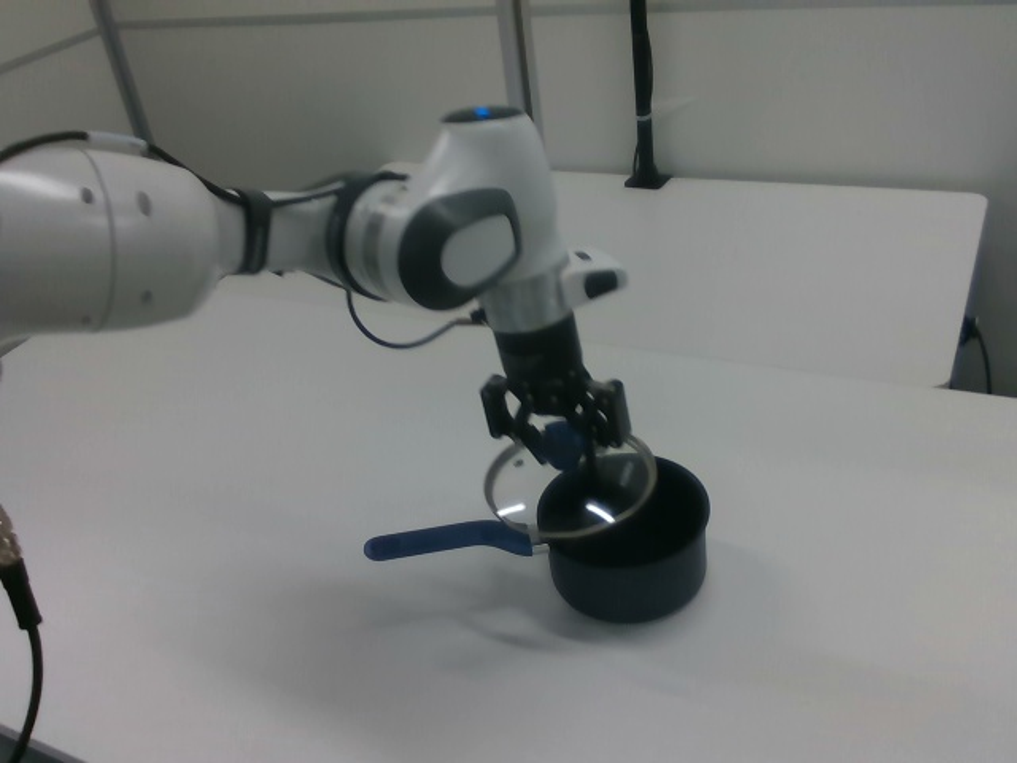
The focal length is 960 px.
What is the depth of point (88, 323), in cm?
56.5
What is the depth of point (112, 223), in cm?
54.5
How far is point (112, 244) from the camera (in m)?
0.545
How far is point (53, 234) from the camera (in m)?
0.525
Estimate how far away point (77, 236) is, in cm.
53.2
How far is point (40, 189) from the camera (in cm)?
52.6
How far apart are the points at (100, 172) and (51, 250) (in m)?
0.058
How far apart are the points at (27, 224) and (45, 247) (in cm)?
1.4
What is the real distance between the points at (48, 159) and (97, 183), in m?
0.029
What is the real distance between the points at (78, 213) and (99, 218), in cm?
1.1
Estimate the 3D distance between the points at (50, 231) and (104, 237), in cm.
2.8
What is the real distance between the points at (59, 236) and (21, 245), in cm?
2.0
